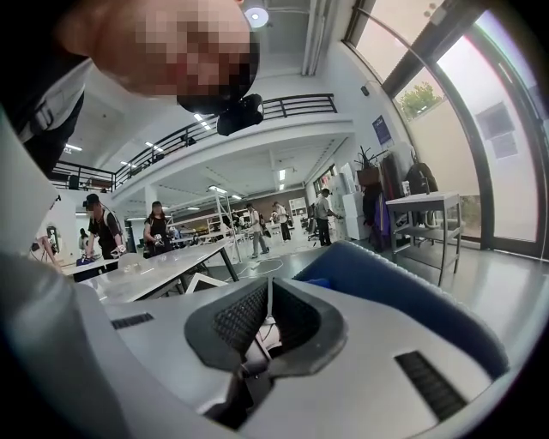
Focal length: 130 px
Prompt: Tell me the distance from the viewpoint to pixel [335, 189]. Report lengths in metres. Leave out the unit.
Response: 3.205

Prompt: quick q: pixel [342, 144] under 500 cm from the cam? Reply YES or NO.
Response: YES.

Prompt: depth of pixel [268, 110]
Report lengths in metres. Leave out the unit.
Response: 2.652

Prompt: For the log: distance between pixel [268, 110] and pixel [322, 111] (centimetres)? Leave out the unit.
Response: 135.5

